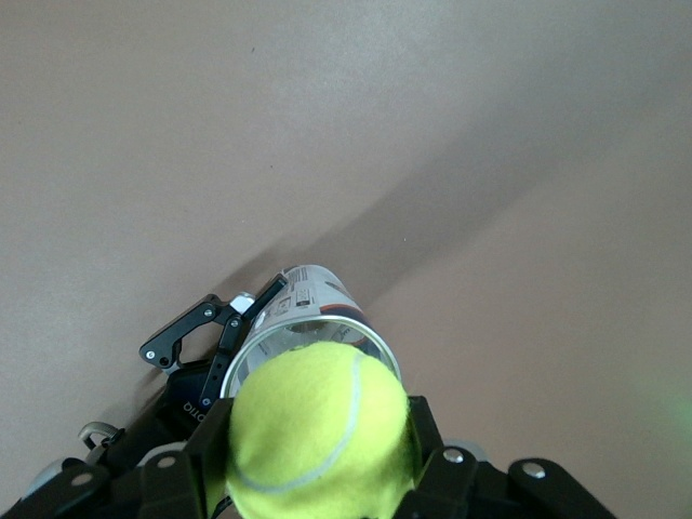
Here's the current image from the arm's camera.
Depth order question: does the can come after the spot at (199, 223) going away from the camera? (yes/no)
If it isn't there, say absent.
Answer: No
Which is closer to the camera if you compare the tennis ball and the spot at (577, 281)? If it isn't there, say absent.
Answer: tennis ball
